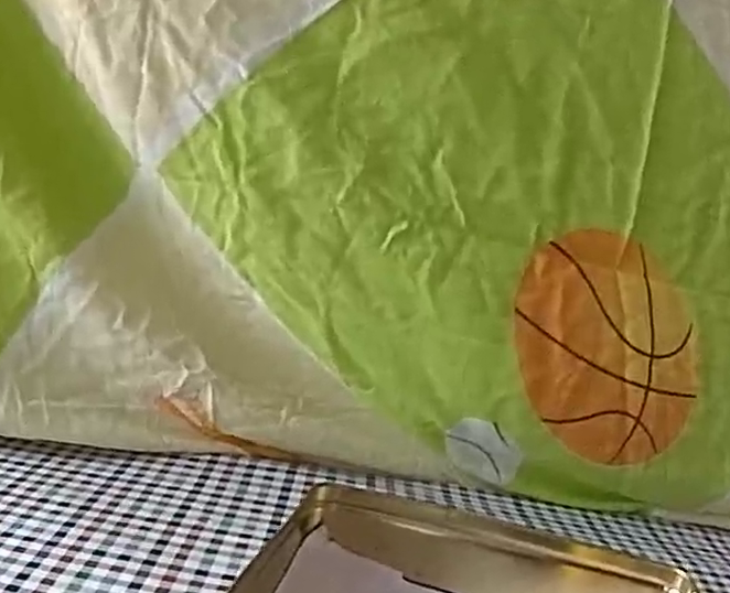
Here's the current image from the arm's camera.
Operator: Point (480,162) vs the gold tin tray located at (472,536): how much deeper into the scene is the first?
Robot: About 10.7 cm
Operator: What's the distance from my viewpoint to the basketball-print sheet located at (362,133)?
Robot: About 40.8 cm
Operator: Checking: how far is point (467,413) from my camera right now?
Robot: About 44.4 cm
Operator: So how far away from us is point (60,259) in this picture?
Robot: About 41.3 cm
